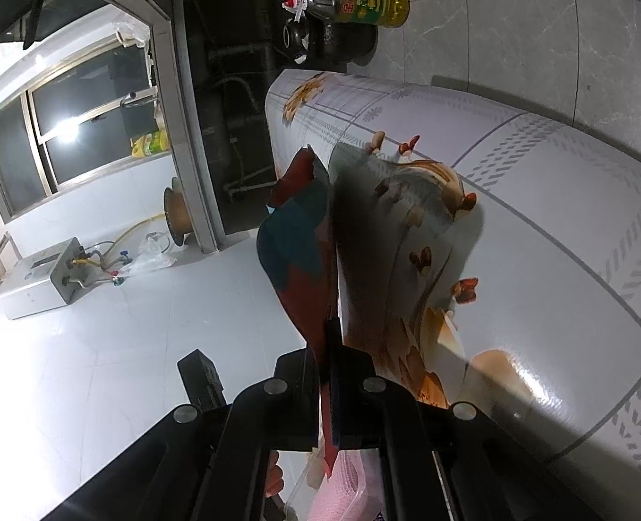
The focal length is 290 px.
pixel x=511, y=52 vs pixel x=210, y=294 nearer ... pixel x=511, y=52
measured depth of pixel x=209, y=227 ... 108 cm
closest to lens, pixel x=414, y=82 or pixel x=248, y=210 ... pixel x=414, y=82
